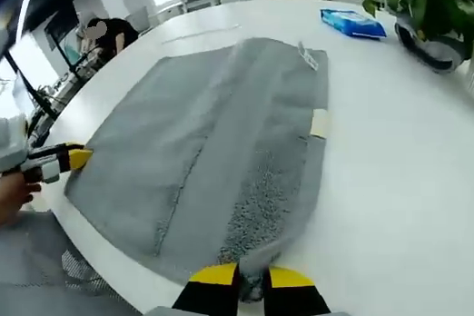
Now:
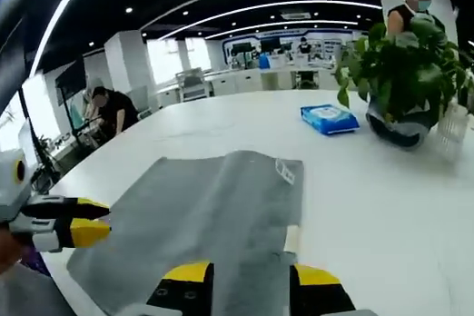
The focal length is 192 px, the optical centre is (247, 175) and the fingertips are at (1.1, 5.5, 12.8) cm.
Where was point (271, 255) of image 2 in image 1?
[296, 138]
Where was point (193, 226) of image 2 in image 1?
[200, 110]
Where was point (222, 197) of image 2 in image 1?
[234, 80]
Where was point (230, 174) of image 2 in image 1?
[242, 59]
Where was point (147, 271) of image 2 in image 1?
[144, 166]
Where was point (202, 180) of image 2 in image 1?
[208, 68]
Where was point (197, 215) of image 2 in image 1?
[204, 99]
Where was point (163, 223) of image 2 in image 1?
[166, 114]
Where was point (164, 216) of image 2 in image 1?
[166, 106]
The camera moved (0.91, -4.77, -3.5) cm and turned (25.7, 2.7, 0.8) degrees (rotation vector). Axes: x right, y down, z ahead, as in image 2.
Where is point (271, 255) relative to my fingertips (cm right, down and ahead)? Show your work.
Same point in image 1: (296, 138)
Lens distortion: too large to triangulate
Depth by eye ≈ 20.4 cm
Right of the camera ≈ 2.6 cm
Down from the camera ≈ 9.1 cm
Offset = (right, down, depth) - fingertips = (2.6, 9.1, 20.4) - (1.1, 5.5, 12.8) = (1.5, 3.6, 7.6) cm
Would the fingertips close on that exact spot? no
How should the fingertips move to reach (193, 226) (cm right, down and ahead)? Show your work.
Same point in image 1: (200, 110)
Lens distortion: too large to triangulate
Depth by eye ≈ 24.7 cm
Right of the camera ≈ -7.3 cm
Down from the camera ≈ 6.9 cm
Offset = (right, down, depth) - fingertips = (-7.3, 6.9, 24.7) - (1.1, 5.5, 12.8) = (-8.4, 1.4, 11.9) cm
Would the fingertips close on that exact spot? no
